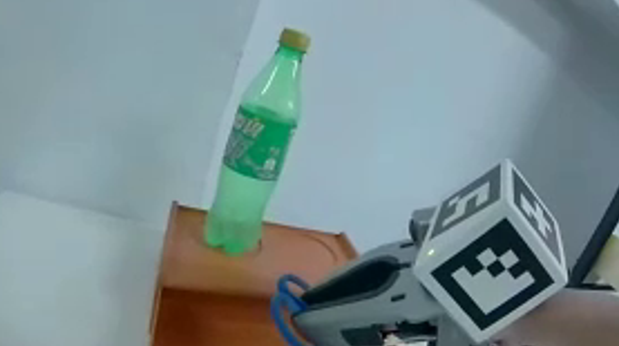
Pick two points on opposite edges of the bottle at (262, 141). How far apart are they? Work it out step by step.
Physical size ≈ 5.9 cm
Edge pixels: (228, 131), (286, 149)
Size in pixels = √((286 - 228)² + (149 - 131)²) = 61 px
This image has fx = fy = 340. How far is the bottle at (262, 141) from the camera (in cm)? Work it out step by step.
Distance = focal length × physical size / size in pixels = 340 × 5.9 / 61 = 32.9 cm
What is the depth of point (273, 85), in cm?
30.5
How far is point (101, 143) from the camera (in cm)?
39.6
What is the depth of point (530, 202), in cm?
18.9
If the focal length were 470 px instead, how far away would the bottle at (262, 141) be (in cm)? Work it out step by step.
Distance = focal length × physical size / size in pixels = 470 × 5.9 / 61 = 45.5 cm
